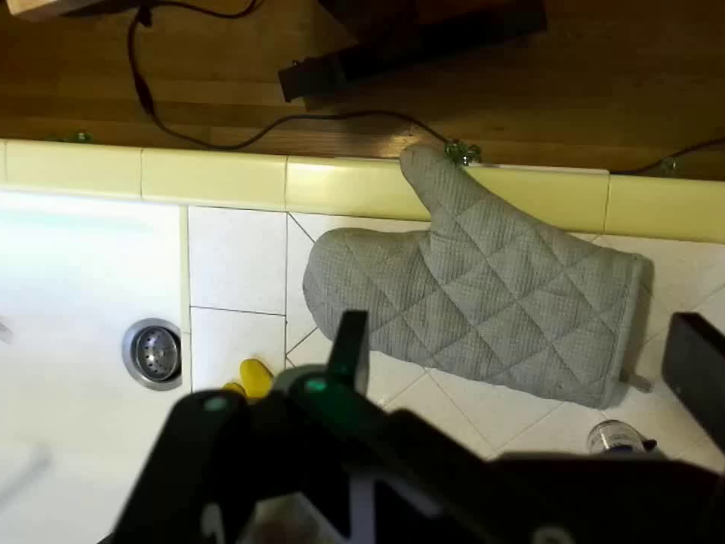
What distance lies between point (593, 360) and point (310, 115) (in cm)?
111.9

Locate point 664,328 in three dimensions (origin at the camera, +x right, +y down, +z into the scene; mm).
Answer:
(286, 53, 503)

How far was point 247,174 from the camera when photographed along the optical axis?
1.871 ft

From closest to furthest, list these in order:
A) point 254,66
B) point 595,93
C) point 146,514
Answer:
1. point 146,514
2. point 595,93
3. point 254,66

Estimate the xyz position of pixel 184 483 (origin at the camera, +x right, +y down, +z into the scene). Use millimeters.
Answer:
(-27, 33, 89)

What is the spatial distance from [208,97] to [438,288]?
120.1 centimetres

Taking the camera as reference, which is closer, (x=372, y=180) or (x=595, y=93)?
(x=372, y=180)

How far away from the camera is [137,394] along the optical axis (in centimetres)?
67.3

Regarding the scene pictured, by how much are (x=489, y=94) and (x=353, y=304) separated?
0.947 metres

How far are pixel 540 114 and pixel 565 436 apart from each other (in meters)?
0.930

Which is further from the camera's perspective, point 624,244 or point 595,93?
point 595,93

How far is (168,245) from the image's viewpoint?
0.614m

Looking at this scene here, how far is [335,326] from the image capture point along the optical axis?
1.789ft

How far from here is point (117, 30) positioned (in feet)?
5.039

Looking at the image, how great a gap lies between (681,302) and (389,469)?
1.652 ft

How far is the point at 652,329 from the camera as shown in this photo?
50.5 cm

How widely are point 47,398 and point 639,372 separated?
674 mm

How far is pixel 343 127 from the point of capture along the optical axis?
1413 mm

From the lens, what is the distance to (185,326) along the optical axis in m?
0.624

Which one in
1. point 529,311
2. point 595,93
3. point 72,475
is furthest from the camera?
point 595,93

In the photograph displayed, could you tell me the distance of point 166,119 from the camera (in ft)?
5.071

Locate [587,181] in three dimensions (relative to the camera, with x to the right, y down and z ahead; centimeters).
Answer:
(20.7, -8.3, 49.2)
